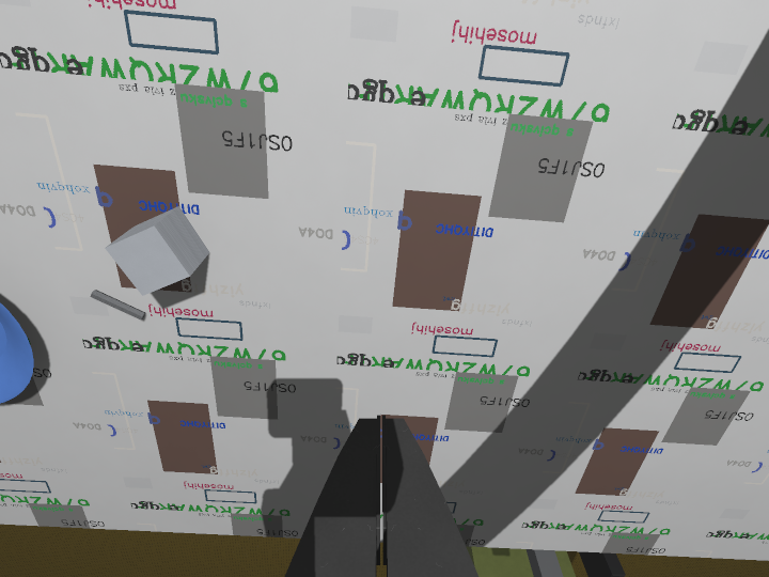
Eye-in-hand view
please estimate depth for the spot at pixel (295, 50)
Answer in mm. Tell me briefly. That's 268 mm.
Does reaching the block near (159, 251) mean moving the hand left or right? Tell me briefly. I'm going with left.
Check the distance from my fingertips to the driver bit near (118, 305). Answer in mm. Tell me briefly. Around 289 mm, I'd say.
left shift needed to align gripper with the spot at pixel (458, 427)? No.
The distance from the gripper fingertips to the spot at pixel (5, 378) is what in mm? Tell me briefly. The fingertips are 389 mm from the spot at pixel (5, 378).
